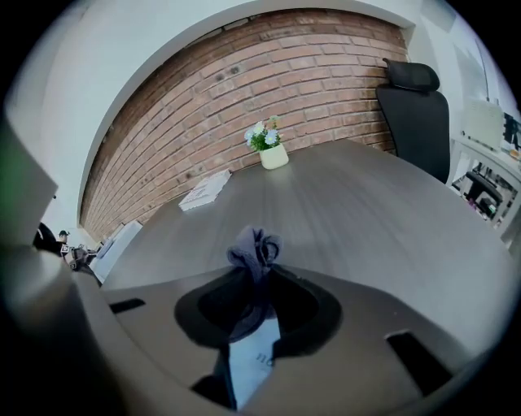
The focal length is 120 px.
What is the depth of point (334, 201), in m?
0.216
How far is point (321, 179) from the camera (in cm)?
28.9
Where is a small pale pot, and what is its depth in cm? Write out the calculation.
Pixel: (273, 157)
Opposite edges: (261, 162), (286, 153)
Span in the image = √((286 − 261)² + (162 − 153)²) = 27 px
Actual span ≈ 10.0 cm
Distance from the camera = focal length × actual span / span in the image = 120 × 10.0 / 27 = 44.4 cm
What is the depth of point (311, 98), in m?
0.406
